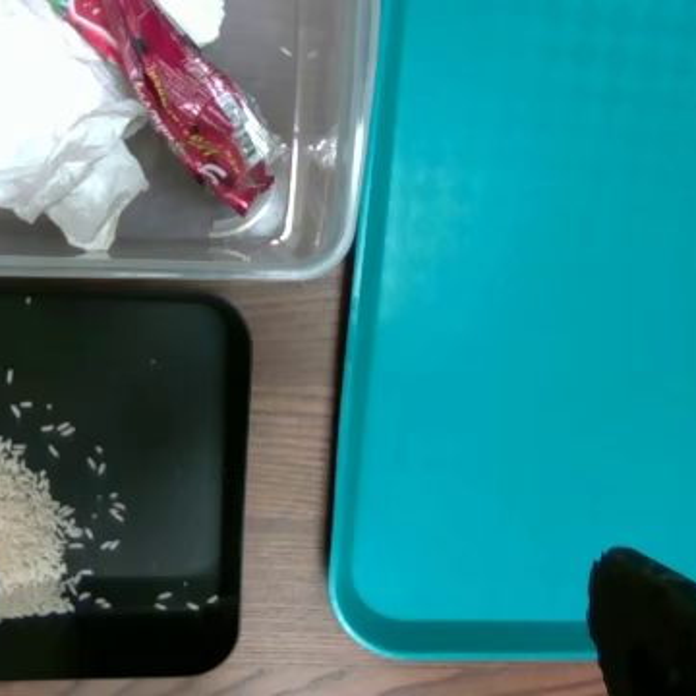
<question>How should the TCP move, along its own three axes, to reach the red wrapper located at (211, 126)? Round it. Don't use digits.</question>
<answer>Left three centimetres, up four centimetres and forward twenty-one centimetres</answer>
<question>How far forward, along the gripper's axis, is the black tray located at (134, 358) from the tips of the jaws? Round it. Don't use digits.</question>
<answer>Twenty-one centimetres</answer>
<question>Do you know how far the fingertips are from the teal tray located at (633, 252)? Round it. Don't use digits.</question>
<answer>Thirty-one centimetres</answer>
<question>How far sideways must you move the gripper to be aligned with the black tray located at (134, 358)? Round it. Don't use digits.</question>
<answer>Left eight centimetres</answer>
